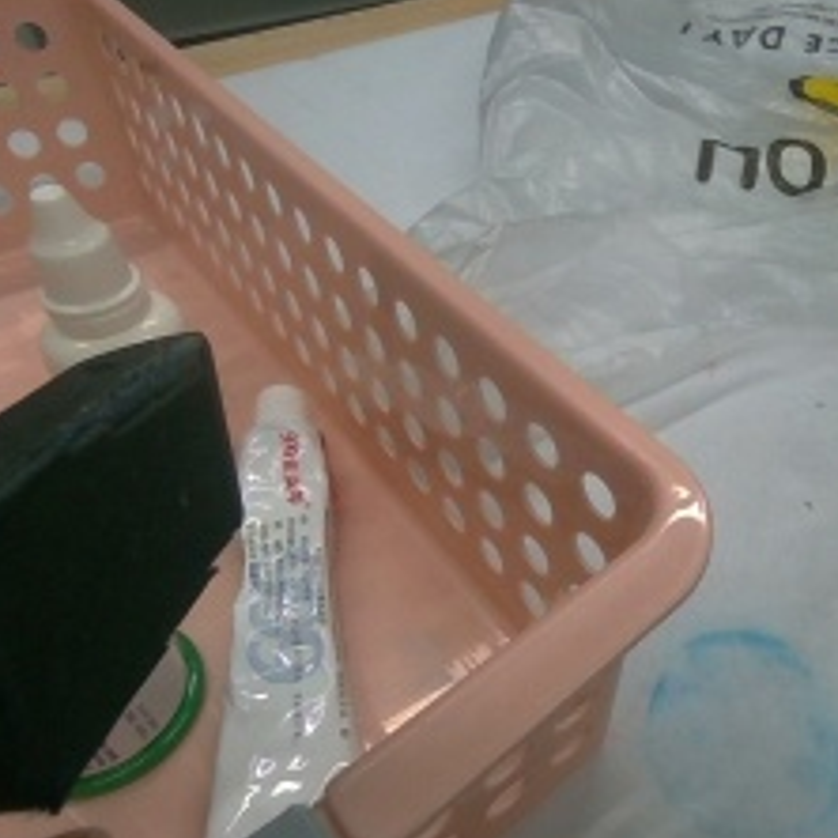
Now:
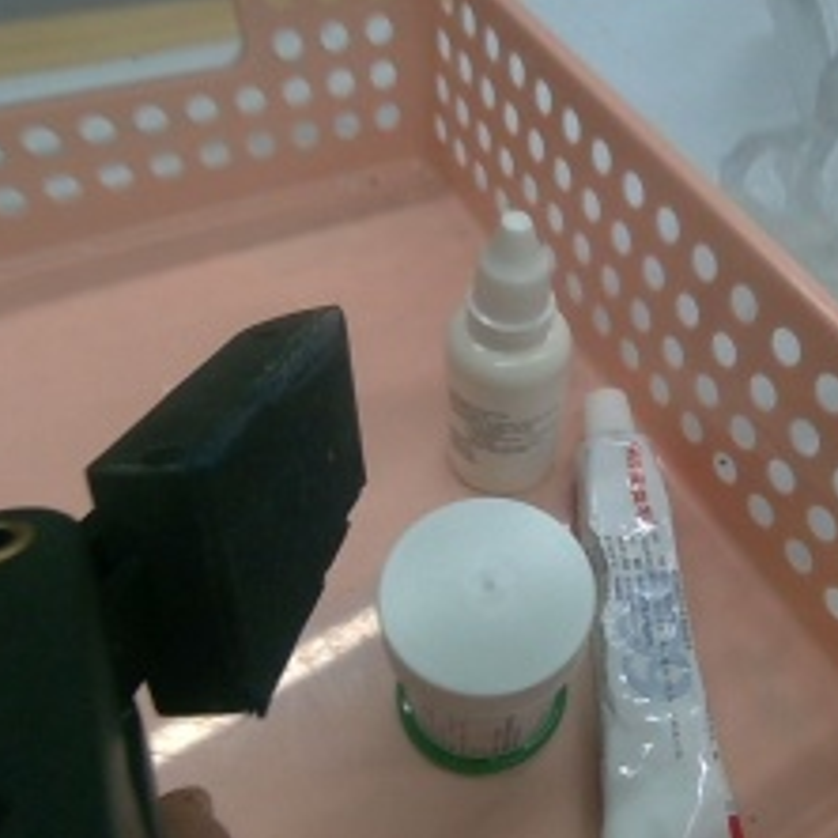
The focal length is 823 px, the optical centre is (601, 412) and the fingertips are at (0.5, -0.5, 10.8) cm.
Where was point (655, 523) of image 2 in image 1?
[307, 505]
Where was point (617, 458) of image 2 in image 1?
[272, 449]
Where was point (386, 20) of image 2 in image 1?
[57, 77]
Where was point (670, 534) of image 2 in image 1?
[320, 513]
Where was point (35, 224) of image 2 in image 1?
out of view
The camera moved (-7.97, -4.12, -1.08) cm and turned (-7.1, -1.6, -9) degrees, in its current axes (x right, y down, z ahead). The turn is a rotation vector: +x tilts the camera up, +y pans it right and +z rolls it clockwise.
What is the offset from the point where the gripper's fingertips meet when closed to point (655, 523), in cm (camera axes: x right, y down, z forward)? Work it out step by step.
Match in image 1: (307, 505)
Lens distortion: small
With the camera's turn undone = (307, 505) rotated by (7.1, 1.6, 9) degrees = (331, 358)
Parallax in x = 331 - 655 = -324 px
Pixels from centre = 331 - 601 = -270 px
Depth = (focal length * move right - pixels from centre * move ahead) / parallax = (823 * (-7.97) - (-270) * (-1.08)) / (-324) = (-6559.31 - 291.6) / (-324) = -6850.91 / (-324) = 21.1 cm
Right of the camera = (x - centre x) * depth / focal length = (655 - 601) * 21.1 / 823 = 1.4 cm
Down from the camera = (y - centre y) * depth / focal length = (523 - 412) * 21.1 / 823 = 2.8 cm
Offset = (right, down, depth) - fingertips = (1.4, 2.8, 21.1) - (0.5, -0.5, 10.8) = (0.9, 3.3, 10.3) cm
Would closing now pinch that exact spot? no
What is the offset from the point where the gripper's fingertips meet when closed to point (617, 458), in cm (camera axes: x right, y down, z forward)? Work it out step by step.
Match in image 1: (272, 449)
Lens distortion: small
With the camera's turn undone = (272, 449) rotated by (7.1, 1.6, 9) degrees = (303, 297)
Parallax in x = 303 - 617 = -314 px
Pixels from centre = 303 - 601 = -298 px
Depth = (focal length * move right - pixels from centre * move ahead) / parallax = (823 * (-7.97) - (-298) * (-1.08)) / (-314) = (-6559.31 - 321.84) / (-314) = -6881.15 / (-314) = 21.9 cm
Right of the camera = (x - centre x) * depth / focal length = (617 - 601) * 21.9 / 823 = 0.4 cm
Down from the camera = (y - centre y) * depth / focal length = (458 - 412) * 21.9 / 823 = 1.2 cm
Offset = (right, down, depth) - fingertips = (0.4, 1.2, 21.9) - (0.5, -0.5, 10.8) = (-0.1, 1.7, 11.1) cm
Would closing now pinch that exact spot? no
